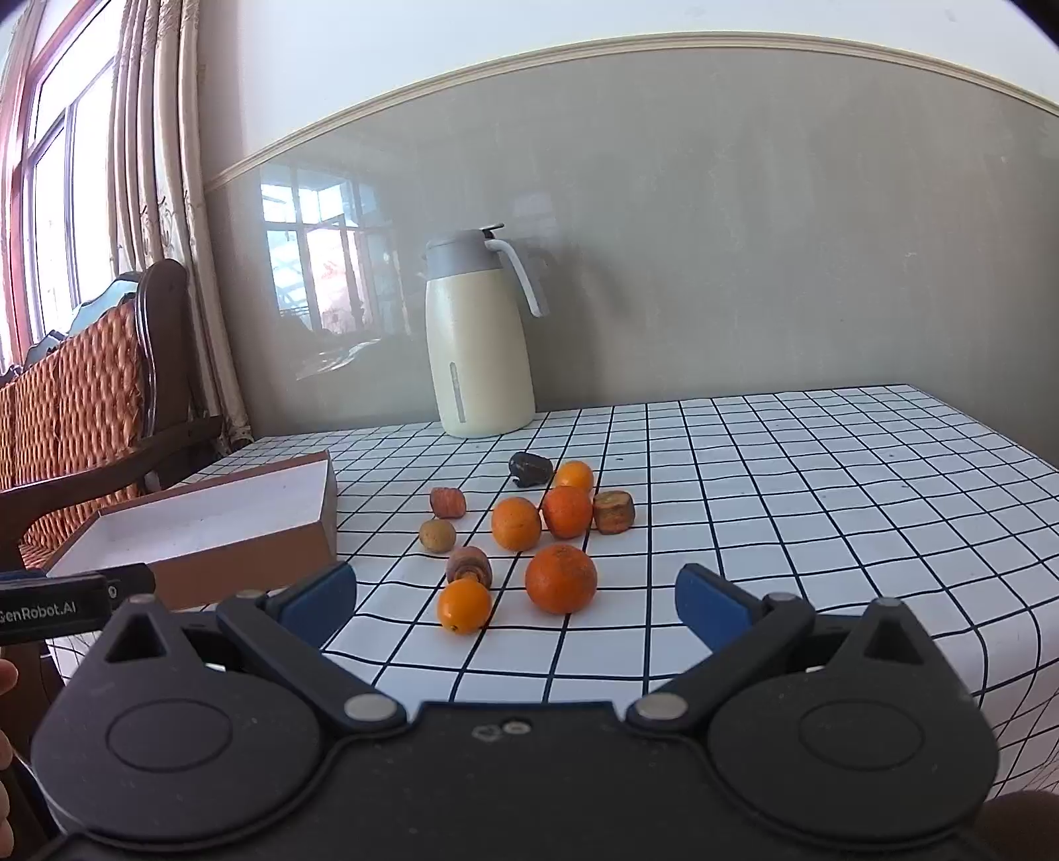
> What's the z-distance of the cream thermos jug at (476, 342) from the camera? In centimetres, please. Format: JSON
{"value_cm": 61.7}
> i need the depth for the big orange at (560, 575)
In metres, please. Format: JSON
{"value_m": 0.272}
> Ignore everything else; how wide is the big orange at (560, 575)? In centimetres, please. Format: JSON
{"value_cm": 4.2}
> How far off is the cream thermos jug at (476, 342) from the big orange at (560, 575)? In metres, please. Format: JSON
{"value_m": 0.410}
